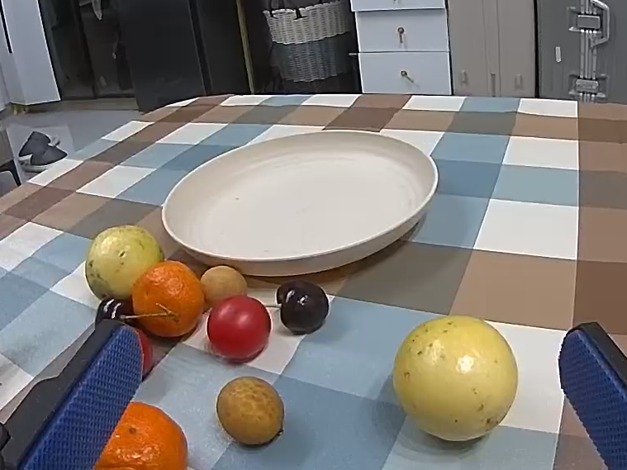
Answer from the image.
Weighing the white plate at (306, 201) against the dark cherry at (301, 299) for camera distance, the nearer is the dark cherry.
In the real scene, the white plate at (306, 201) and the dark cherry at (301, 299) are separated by 15.0 cm, point to point.
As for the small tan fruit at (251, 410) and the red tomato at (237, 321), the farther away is the red tomato.
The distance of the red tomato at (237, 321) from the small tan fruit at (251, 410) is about 6.2 cm.
